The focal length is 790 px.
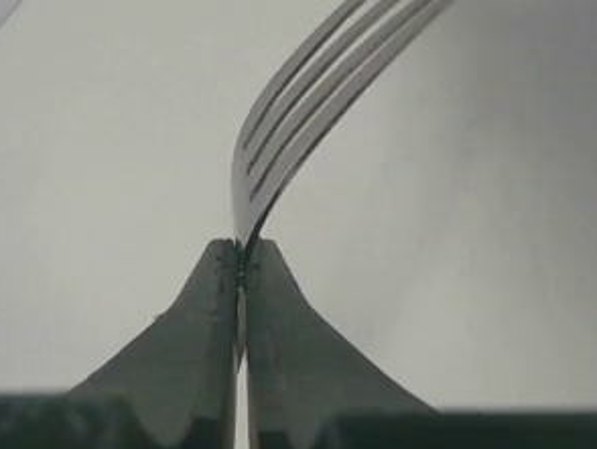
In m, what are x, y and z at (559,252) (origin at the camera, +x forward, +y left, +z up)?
(0.180, -0.057, -0.006)

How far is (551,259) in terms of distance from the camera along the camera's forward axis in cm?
18.2

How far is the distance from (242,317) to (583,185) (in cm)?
9.6

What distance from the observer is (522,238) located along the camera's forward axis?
0.186 m

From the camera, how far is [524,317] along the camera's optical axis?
19.3 centimetres

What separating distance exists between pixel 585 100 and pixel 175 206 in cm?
17.7

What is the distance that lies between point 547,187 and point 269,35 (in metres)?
0.096

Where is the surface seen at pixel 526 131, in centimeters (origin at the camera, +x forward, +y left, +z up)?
(17.6, -5.0, 2.1)

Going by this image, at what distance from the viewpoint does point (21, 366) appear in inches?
20.83

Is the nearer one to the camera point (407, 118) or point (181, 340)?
point (181, 340)

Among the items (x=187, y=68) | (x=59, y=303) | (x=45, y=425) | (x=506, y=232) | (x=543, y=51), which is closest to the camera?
(x=45, y=425)

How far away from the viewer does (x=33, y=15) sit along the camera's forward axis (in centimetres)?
35.4

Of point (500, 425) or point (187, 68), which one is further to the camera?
point (187, 68)

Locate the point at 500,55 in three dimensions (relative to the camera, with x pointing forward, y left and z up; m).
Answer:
(0.175, -0.044, 0.037)

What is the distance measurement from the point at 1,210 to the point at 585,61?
1.270ft

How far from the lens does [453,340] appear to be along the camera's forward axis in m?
0.212

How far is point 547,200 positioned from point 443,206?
0.097 ft

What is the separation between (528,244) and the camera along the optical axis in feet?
0.607

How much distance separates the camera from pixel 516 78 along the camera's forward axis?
0.571 feet

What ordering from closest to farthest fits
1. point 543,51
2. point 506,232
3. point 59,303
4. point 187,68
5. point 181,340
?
point 181,340
point 543,51
point 506,232
point 187,68
point 59,303

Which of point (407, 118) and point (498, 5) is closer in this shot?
point (498, 5)

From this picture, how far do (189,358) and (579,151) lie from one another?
0.361ft

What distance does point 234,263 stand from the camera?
0.417ft
